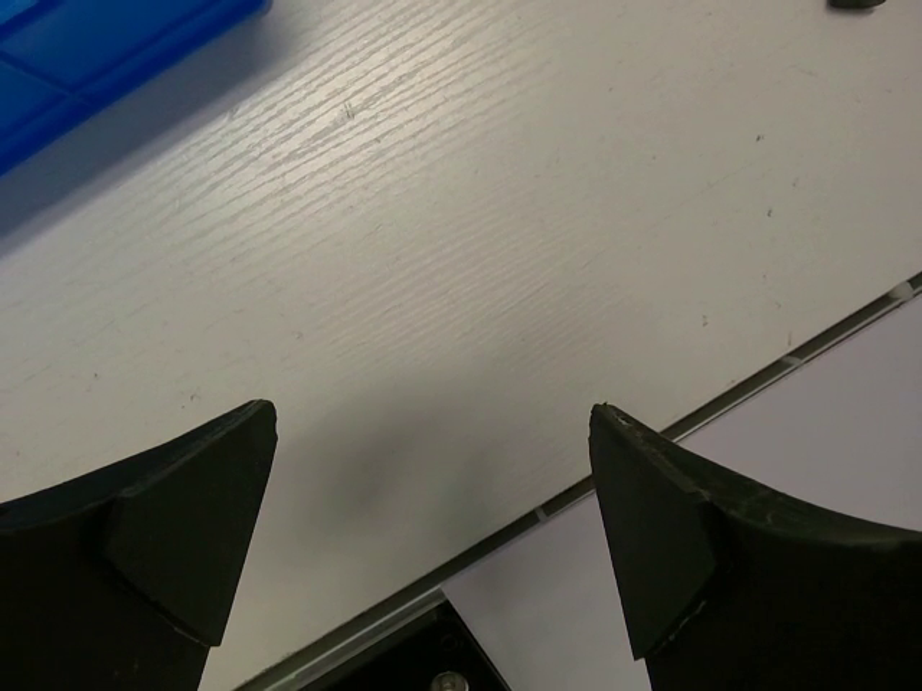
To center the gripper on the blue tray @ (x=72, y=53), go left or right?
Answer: left
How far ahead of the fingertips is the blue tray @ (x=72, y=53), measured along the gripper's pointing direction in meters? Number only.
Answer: 0.114
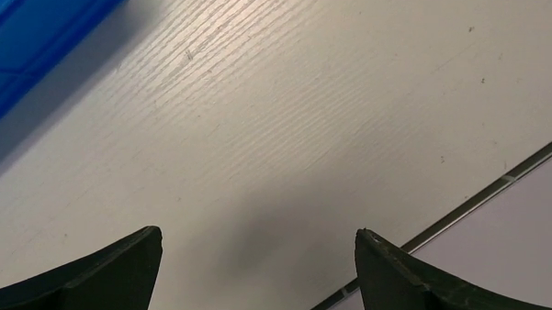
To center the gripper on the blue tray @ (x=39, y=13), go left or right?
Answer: left
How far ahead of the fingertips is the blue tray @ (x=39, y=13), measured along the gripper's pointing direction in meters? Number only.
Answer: 0.107
